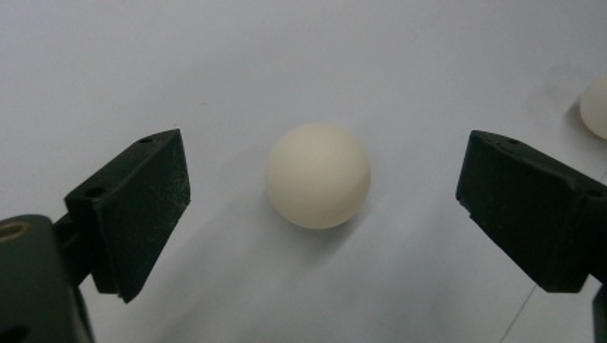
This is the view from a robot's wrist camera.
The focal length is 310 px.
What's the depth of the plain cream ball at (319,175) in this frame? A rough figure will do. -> Roughly 0.10 m.
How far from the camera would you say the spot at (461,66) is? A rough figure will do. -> Roughly 0.17 m.
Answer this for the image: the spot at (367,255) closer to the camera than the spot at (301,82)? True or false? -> True.
